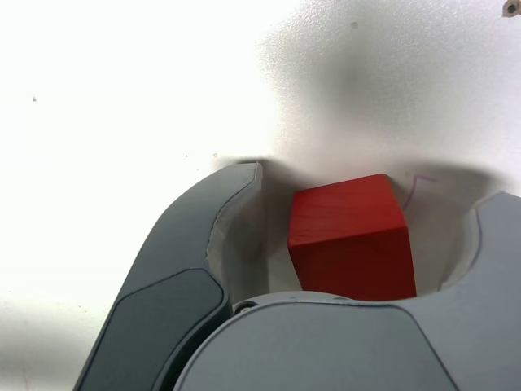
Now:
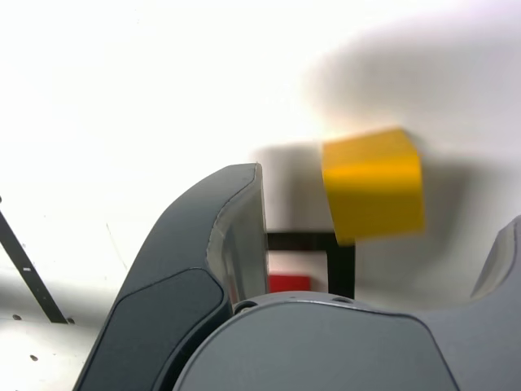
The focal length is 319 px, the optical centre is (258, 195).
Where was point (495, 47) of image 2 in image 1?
out of view
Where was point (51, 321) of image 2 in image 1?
out of view
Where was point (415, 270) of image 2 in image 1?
out of view
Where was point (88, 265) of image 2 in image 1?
out of view
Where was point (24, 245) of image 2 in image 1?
out of view
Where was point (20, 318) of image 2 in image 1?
out of view
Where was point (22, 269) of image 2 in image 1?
out of view
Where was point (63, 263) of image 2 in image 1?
out of view
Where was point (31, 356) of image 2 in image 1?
out of view
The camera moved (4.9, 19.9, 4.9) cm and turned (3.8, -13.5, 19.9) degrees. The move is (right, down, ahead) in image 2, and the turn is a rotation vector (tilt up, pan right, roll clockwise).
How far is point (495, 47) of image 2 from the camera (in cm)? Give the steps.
Match in image 1: out of view, so can't triangulate
Estimated depth ≈ 14.0 cm
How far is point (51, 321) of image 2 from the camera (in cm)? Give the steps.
Match in image 1: out of view, so can't triangulate
Estimated depth ≈ 30.9 cm
